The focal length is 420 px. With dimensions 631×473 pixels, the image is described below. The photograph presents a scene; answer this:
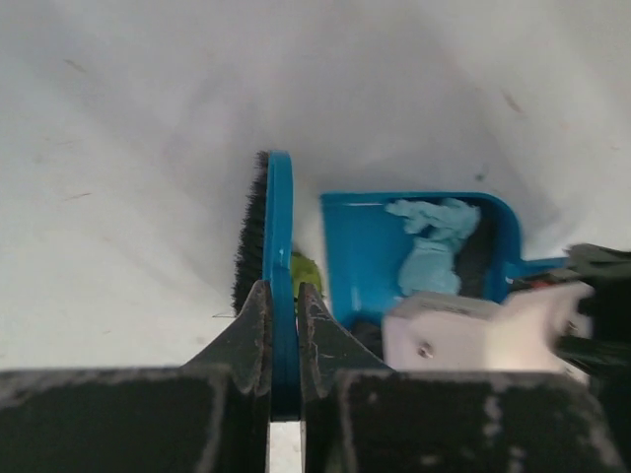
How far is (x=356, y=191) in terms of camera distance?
0.831 feet

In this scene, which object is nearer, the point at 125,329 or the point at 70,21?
the point at 70,21

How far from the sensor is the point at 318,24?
22.7cm

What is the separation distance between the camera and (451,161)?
26.3cm

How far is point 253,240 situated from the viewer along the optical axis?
24.2 centimetres

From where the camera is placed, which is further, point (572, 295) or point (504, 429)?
point (572, 295)

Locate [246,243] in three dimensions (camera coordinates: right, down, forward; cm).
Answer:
(-4.0, 0.4, 24.4)

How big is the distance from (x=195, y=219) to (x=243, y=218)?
0.026m

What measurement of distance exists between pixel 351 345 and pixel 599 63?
282 mm

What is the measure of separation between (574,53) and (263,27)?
19.1 centimetres

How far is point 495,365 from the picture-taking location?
5.70 inches

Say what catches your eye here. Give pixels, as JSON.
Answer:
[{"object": "brush", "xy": [278, 227]}]

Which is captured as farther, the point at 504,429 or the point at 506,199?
the point at 506,199

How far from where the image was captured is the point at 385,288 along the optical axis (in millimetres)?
263

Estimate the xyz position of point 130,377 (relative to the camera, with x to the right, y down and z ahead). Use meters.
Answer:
(-0.015, 0.012, 0.034)

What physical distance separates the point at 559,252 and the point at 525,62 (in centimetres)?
12.9

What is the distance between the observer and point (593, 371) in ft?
0.506

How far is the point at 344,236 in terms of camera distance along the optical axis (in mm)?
255
